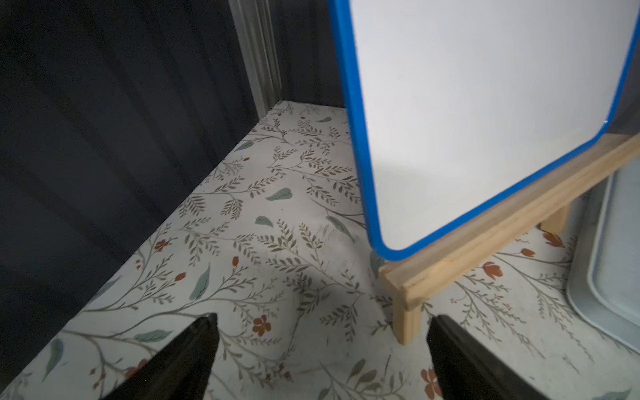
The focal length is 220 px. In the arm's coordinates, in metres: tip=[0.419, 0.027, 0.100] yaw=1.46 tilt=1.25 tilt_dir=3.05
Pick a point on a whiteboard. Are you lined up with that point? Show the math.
Whiteboard: pixel (484, 103)
Spot straight below the gripper: (327, 371)
Gap right in the picture ≈ 0.083 m
Gap up in the picture ≈ 0.076 m
Picture right, in the arm's axes = (cos(yaw), sin(yaw)) = (cos(1.46), sin(1.46)) = (0.111, 0.994)
Picture up, in the arm's axes = (-sin(yaw), cos(yaw)) = (-0.994, 0.111)
Move = gap right · picture right + gap up · picture up = 0.083 · (0.111, 0.994) + 0.076 · (-0.994, 0.111) = (-0.066, 0.091) m
New position = tip + move = (0.419, 0.027) + (-0.066, 0.091) = (0.353, 0.118) m
Distance to move = √((-0.066)² + 0.091²) = 0.112 m
Lined up (within 0.02 m)? 0.112 ≥ 0.02, so no
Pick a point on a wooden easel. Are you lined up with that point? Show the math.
Wooden easel: pixel (484, 242)
Spot straight below the gripper: (327, 371)
Gap right in the picture ≈ 0.088 m
Gap up in the picture ≈ 0.038 m
Picture right, in the arm's axes = (cos(yaw), sin(yaw)) = (cos(1.46), sin(1.46)) = (0.111, 0.994)
Picture up, in the arm's axes = (-sin(yaw), cos(yaw)) = (-0.994, 0.111)
Move = gap right · picture right + gap up · picture up = 0.088 · (0.111, 0.994) + 0.038 · (-0.994, 0.111) = (-0.028, 0.092) m
New position = tip + move = (0.419, 0.027) + (-0.028, 0.092) = (0.391, 0.119) m
Distance to move = √((-0.028)² + 0.092²) = 0.096 m
Lined up (within 0.02 m)? 0.096 ≥ 0.02, so no
